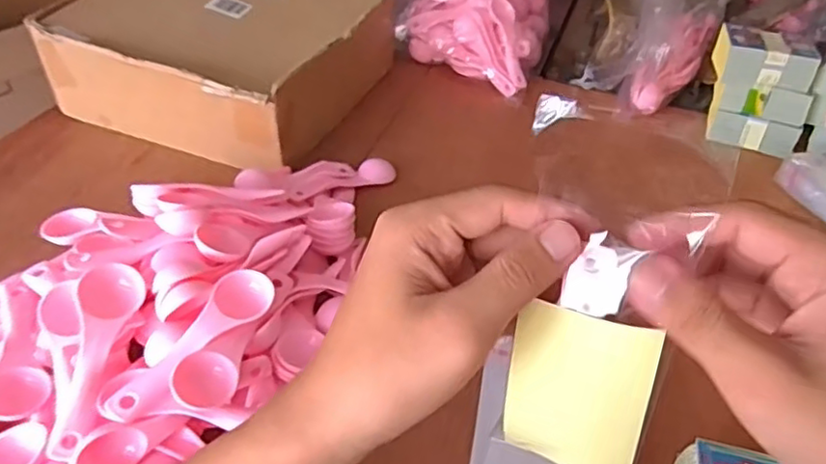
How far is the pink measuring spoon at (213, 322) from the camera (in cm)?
37.7
